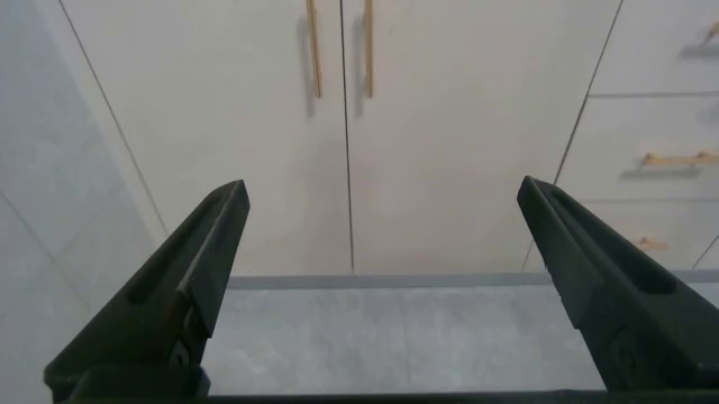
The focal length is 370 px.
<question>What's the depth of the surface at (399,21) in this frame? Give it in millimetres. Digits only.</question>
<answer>533</answer>
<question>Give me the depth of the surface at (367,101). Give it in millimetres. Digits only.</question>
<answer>610</answer>
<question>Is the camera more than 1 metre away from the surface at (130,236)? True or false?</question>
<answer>False.</answer>
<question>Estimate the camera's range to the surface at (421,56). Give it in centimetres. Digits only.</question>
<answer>56.3</answer>
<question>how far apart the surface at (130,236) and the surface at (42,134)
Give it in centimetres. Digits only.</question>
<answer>25.2</answer>
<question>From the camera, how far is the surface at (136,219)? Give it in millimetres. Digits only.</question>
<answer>750</answer>
